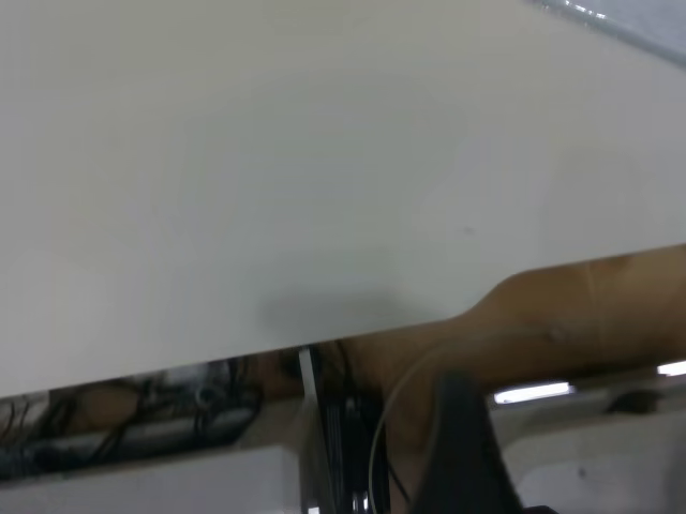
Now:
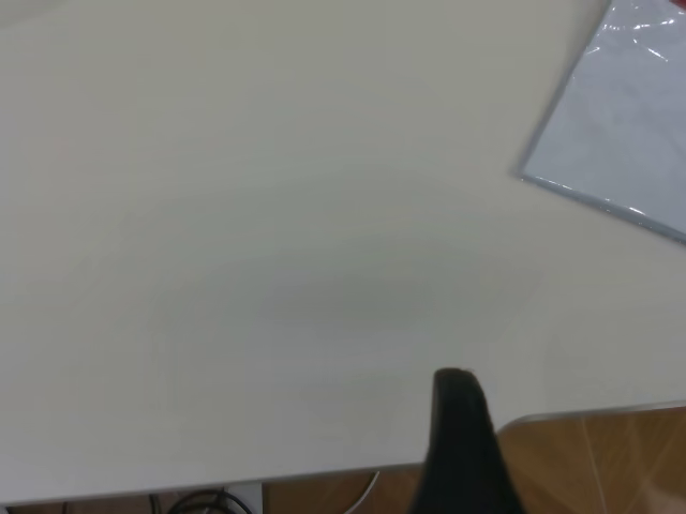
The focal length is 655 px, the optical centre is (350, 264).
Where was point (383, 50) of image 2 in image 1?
out of view
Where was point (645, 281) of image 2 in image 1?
[652, 118]
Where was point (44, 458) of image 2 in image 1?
[71, 345]
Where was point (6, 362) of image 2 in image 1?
[7, 256]
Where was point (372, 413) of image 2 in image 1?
[374, 281]
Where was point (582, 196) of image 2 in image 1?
[592, 20]
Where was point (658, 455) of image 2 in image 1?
hidden
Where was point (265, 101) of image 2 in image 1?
out of view
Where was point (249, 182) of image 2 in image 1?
[216, 29]
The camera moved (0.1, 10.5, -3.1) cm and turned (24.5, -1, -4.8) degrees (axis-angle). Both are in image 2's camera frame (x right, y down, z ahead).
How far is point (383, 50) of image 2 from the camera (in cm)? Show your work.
Match in image 1: out of view, so can't triangulate
Depth ≈ 60.3 cm
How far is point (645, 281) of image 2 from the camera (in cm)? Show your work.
Match in image 1: (652, 118)
Lens distortion: small
Without the rotation = (652, 118) rotated by (-24.5, 1, 4.8) degrees = (667, 429)
Shift in y = 429 - 281 = 148 px
Pixels from centre = 429 - 264 = 165 px
Depth = (focal length * move down - pixels from centre * move ahead) / shift = (655 * 10.5 - 165 * (-3.1)) / 148 = (6877.5 - (-511.5)) / 148 = 7389 / 148 = 49.9 cm
